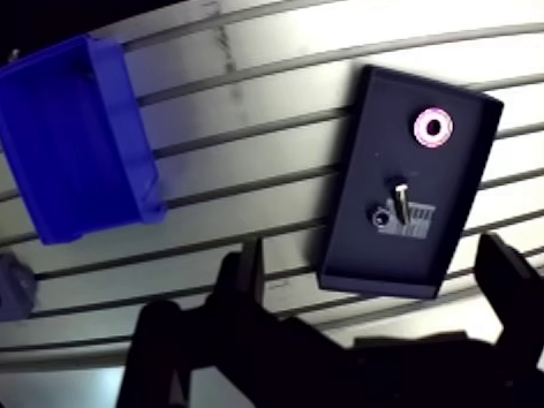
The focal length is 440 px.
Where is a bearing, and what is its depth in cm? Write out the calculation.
Pixel: (431, 126)
Edge pixels: (424, 146), (442, 109)
Size in pixels = √((442 - 424)² + (146 - 109)²) = 41 px
Actual size ≈ 3.6 cm
Distance = focal length · actual size / size in pixels = 440 · 3.6 / 41 = 38.6 cm
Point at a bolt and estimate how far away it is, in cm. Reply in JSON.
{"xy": [398, 194], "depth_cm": 39.4}
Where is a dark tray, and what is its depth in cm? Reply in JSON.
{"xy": [383, 277], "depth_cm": 43.4}
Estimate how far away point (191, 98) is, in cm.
36.5
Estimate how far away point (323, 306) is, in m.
0.464
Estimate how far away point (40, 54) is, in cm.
27.7
